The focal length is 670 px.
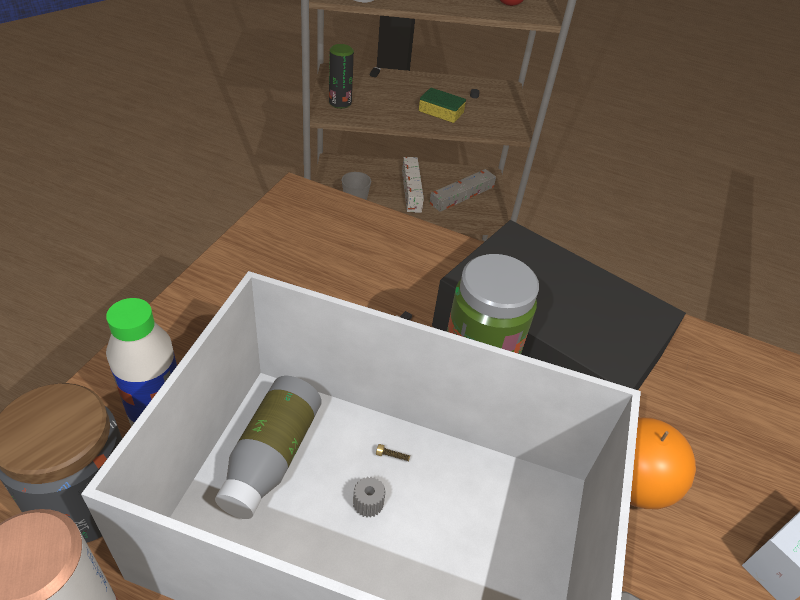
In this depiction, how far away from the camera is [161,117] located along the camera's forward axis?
2.45m

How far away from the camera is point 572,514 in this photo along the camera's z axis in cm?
52.4

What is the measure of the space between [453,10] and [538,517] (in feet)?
3.65

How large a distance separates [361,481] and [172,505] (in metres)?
0.14

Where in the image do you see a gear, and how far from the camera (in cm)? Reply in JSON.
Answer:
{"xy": [369, 496], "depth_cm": 49.8}

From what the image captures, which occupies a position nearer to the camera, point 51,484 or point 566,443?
point 51,484

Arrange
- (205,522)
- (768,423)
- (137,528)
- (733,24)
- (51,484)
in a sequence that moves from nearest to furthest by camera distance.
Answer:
1. (137,528)
2. (51,484)
3. (205,522)
4. (768,423)
5. (733,24)

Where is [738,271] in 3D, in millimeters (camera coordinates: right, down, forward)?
(1073, -90, 2125)

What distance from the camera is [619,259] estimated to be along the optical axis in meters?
2.11

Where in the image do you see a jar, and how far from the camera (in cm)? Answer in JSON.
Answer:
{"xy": [56, 449], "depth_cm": 41.8}

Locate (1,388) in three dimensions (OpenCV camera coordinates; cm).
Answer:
(-94.0, 20.9, 158.2)

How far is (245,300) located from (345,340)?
0.08 metres

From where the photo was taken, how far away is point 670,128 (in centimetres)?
272.2

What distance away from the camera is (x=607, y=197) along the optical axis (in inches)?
92.30

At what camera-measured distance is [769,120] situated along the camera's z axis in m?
2.84

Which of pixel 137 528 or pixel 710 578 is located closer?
pixel 137 528

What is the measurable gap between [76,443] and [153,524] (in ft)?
0.29

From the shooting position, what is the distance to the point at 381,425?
0.57 meters

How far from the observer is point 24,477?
16.12 inches
